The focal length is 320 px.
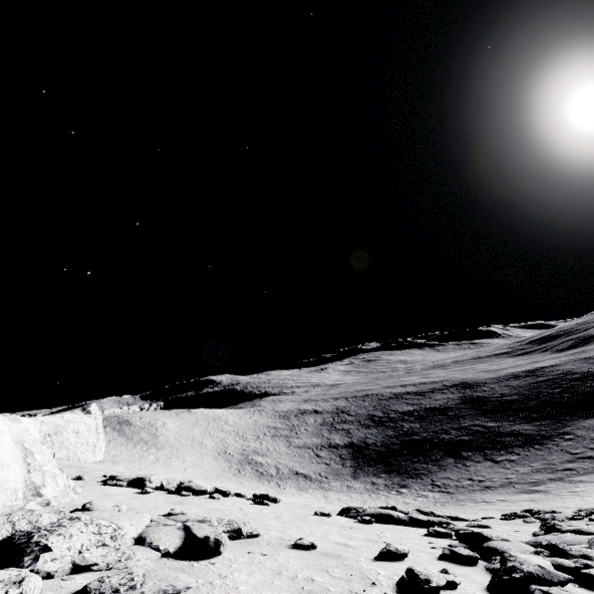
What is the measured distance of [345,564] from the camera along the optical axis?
16.5ft

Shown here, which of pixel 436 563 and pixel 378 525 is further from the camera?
pixel 378 525

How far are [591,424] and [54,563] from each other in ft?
198

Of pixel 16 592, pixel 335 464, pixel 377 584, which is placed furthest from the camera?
pixel 335 464

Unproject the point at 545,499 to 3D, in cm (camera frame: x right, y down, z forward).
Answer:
(2023, 1666, 2582)

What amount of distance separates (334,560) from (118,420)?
2996 inches

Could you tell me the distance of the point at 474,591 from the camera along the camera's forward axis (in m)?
4.08

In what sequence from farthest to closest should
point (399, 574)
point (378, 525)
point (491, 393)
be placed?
point (491, 393) > point (378, 525) > point (399, 574)

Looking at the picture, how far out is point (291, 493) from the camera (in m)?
43.9

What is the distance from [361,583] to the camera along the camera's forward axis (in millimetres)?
4200

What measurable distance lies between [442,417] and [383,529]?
216 ft

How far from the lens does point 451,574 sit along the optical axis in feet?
14.3

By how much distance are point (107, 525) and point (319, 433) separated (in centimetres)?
7291

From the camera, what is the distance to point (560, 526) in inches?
351

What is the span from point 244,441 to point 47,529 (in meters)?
68.9

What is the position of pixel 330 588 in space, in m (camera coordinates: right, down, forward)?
(0.42, 3.68, 3.97)

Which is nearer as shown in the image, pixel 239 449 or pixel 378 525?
pixel 378 525

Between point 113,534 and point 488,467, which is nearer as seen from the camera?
point 113,534

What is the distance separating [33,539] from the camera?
3.89 meters

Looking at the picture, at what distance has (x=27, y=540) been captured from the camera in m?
3.89

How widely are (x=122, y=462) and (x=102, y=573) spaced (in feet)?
167

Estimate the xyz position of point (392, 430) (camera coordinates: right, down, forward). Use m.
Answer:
(19.91, 28.30, 66.16)

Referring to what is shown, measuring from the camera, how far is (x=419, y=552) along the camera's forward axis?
20.2ft
